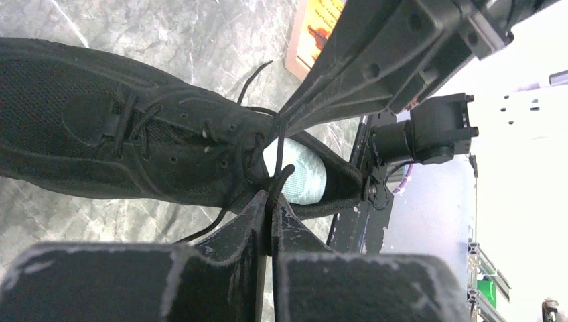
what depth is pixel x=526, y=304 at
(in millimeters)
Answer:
842mm.
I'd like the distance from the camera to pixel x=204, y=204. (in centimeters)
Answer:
20cm.
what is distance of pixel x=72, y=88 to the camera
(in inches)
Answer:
7in.
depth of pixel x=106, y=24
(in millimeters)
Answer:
242mm.
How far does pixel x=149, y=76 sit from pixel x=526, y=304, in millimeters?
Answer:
1138mm.
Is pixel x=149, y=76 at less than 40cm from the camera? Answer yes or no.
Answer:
Yes.
